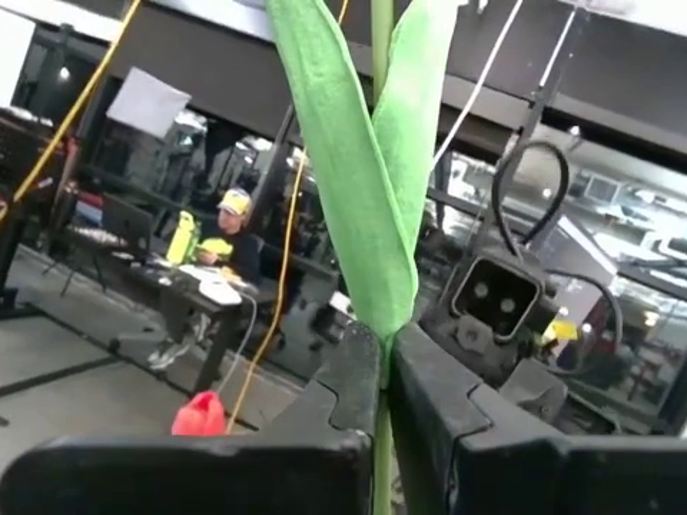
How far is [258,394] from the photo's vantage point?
3.063 metres

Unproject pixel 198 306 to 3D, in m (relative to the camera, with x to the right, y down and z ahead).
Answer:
(-0.586, 0.199, 1.865)

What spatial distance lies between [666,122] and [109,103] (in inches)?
146.84

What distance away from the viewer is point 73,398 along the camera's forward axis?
2147 mm

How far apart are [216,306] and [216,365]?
0.514 metres

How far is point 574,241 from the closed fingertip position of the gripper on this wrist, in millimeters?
910

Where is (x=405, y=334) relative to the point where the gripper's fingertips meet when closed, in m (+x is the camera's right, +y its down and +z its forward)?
(0.002, -0.005, -0.016)

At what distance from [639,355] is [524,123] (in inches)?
69.95

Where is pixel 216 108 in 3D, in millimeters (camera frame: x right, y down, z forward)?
(-901, -1062, 3294)

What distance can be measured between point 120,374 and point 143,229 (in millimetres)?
898

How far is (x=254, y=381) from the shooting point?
3.230m

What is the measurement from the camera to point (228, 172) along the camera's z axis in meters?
3.416

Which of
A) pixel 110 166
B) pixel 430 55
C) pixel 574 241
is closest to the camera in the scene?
pixel 430 55

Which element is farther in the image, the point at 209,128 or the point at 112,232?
the point at 209,128

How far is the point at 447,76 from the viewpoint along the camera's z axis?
3017mm

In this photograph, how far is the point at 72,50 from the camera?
3.213 m

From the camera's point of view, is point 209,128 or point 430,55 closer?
point 430,55

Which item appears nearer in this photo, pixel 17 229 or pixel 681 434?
pixel 17 229

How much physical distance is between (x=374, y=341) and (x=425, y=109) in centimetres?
5.6

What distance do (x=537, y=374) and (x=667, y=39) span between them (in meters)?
3.444

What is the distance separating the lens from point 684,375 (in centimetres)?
302.2

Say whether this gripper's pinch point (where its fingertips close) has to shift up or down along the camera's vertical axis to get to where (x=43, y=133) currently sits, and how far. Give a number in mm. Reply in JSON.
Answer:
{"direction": "up", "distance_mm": 537}

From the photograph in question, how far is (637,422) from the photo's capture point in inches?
122.71

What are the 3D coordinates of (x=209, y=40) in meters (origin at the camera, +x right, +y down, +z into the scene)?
(-0.949, -1.534, 3.278)

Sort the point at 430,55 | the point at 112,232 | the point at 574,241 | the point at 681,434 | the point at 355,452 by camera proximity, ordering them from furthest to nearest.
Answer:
1. the point at 681,434
2. the point at 112,232
3. the point at 574,241
4. the point at 430,55
5. the point at 355,452

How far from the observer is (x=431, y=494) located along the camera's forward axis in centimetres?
7.3

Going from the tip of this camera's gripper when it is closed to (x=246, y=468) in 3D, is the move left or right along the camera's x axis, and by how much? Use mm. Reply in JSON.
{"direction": "left", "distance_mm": 17}
